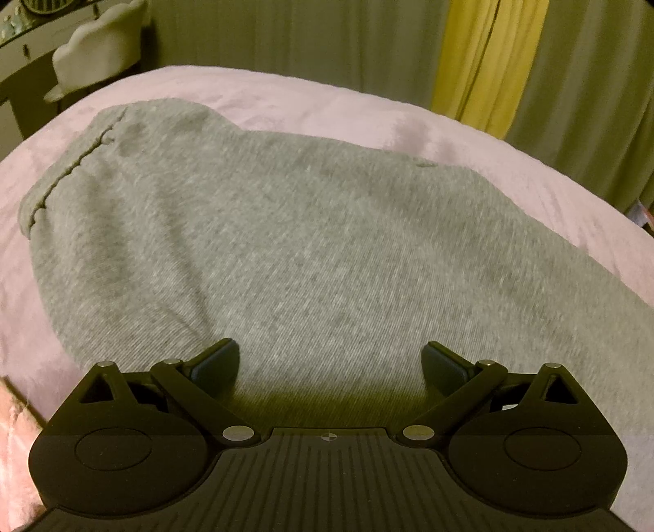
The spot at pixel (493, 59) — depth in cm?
70.4

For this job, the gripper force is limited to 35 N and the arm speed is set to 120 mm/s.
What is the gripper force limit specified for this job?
The gripper force is limited to 35 N.

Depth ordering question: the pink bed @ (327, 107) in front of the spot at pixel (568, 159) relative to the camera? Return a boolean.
True

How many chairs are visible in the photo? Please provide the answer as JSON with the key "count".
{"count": 1}

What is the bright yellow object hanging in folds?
A yellow curtain

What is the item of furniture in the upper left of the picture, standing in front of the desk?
A light-coloured chair

